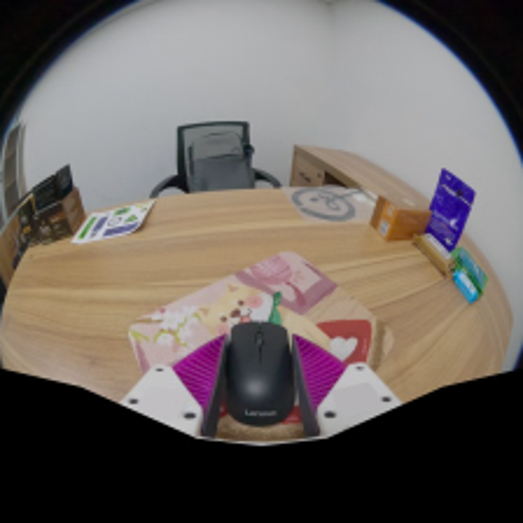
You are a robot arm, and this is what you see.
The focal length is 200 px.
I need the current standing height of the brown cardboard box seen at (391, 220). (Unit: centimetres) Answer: ~6.9 cm
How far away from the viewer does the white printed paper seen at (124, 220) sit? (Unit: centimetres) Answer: ~35.9 cm
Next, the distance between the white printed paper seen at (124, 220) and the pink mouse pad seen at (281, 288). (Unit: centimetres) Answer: ~35.6 cm
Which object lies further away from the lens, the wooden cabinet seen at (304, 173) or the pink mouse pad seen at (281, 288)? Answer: The wooden cabinet
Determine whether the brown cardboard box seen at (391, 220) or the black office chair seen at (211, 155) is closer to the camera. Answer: The brown cardboard box
